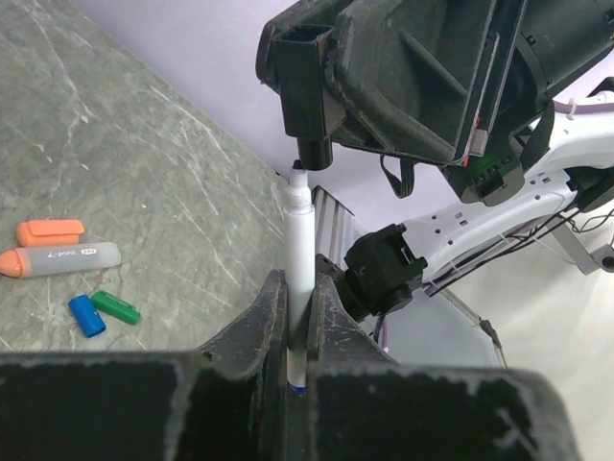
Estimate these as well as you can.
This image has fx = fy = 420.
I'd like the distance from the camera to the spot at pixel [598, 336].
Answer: 120.2 cm.
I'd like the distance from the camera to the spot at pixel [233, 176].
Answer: 60.2 cm.
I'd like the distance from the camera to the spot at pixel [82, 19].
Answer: 58.0 cm.
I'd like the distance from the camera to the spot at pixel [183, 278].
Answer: 42.4 cm.
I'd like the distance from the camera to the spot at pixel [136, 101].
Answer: 55.2 cm.
